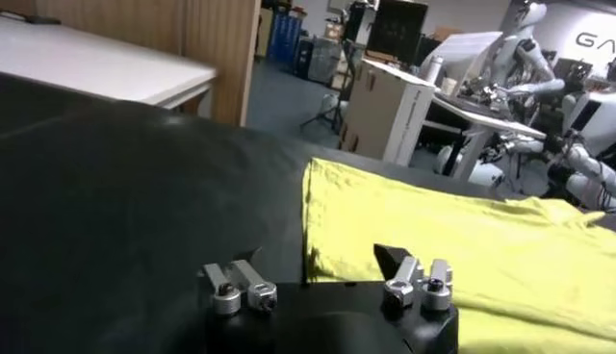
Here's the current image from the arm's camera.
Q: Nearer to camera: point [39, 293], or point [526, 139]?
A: Point [39, 293].
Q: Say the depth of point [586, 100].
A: 172cm.
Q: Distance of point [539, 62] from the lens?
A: 243cm.
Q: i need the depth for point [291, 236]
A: 31cm.
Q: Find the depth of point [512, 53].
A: 263cm.
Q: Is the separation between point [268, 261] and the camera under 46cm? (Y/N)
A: Y.
